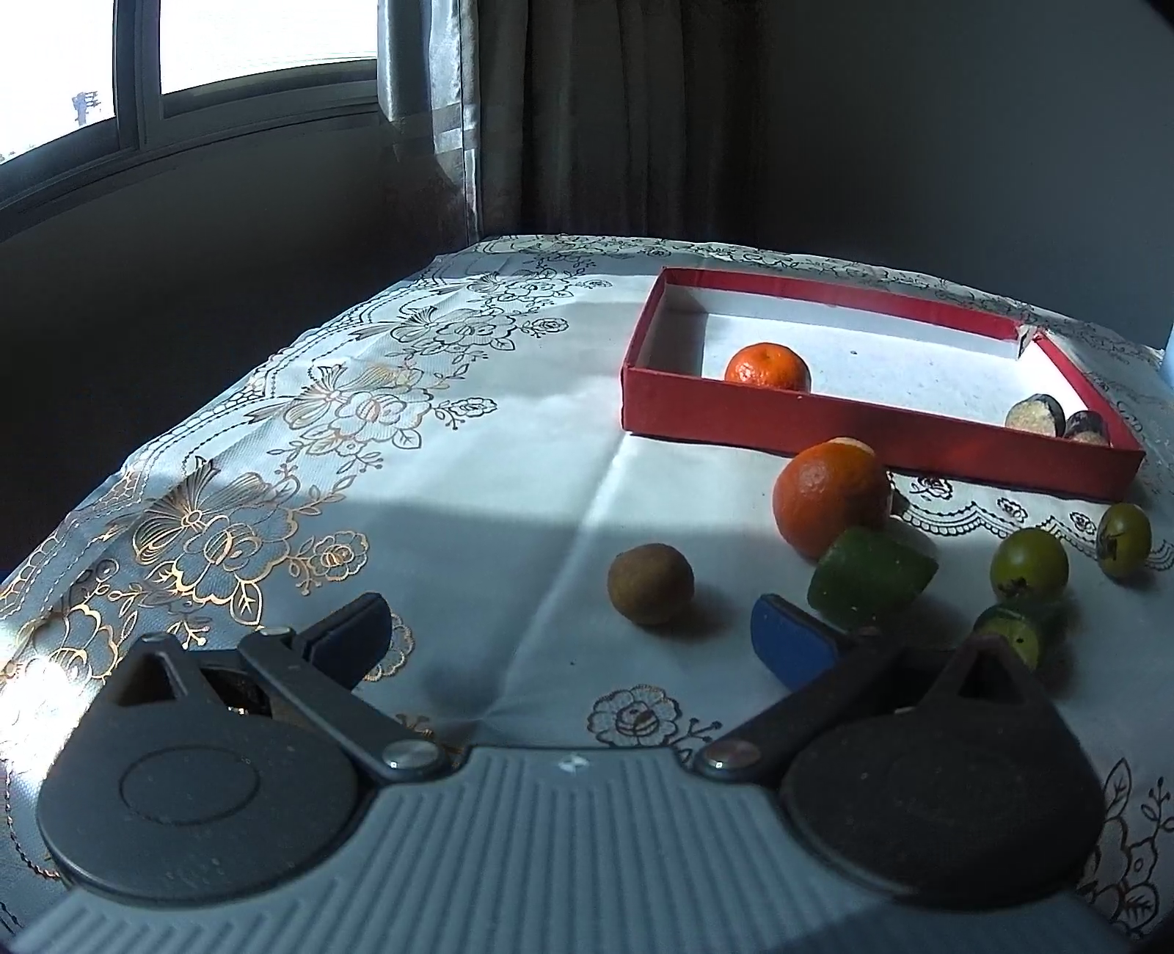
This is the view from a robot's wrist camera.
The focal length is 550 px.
Please work out how wide the brown round fruit is. (in inches)
Answer: 1.1
Find the distance between the brown round fruit and the camera. (in inches)
Answer: 6.4
